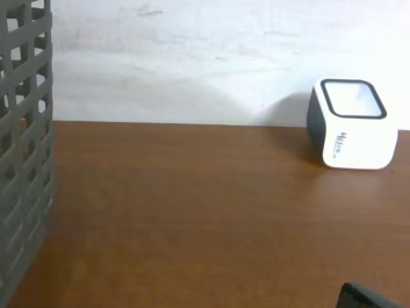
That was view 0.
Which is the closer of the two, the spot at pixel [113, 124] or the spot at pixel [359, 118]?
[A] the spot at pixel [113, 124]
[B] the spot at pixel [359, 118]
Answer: B
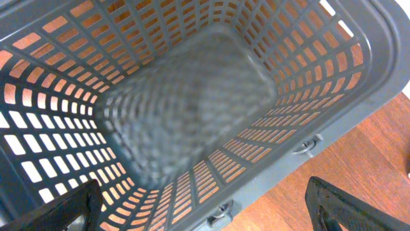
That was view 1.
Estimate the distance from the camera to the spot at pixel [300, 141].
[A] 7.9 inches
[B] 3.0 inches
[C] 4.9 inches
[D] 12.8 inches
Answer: A
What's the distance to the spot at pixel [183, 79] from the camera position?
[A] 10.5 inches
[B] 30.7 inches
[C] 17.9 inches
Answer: C
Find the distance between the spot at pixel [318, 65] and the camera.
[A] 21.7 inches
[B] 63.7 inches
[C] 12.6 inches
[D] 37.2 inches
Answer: C
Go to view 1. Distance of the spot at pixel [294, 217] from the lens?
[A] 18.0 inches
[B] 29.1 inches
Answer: A
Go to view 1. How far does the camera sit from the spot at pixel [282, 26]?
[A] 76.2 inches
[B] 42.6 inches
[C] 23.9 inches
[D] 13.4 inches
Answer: D
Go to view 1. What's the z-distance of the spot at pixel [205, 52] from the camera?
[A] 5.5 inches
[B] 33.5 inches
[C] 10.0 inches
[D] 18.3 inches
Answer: D
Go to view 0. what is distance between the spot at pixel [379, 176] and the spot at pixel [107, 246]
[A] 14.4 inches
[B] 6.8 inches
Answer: A
